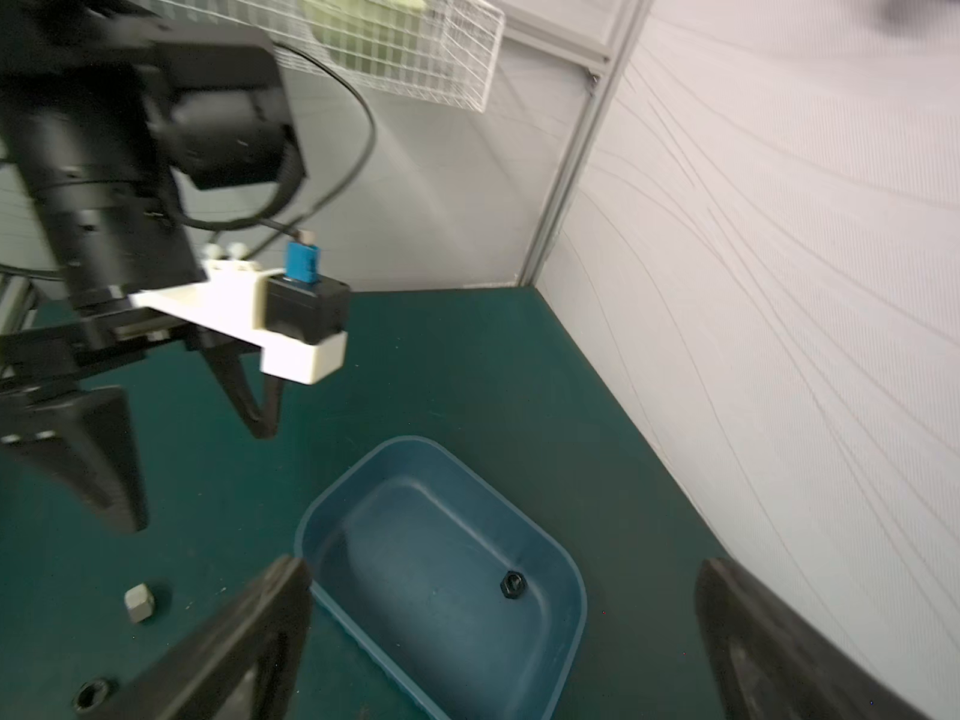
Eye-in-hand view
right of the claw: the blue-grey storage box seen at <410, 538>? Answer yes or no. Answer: no
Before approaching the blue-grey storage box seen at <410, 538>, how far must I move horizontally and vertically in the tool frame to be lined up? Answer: left by 3.6 inches / down by 10.5 inches
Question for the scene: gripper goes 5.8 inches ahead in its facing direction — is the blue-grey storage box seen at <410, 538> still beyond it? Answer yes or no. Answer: yes
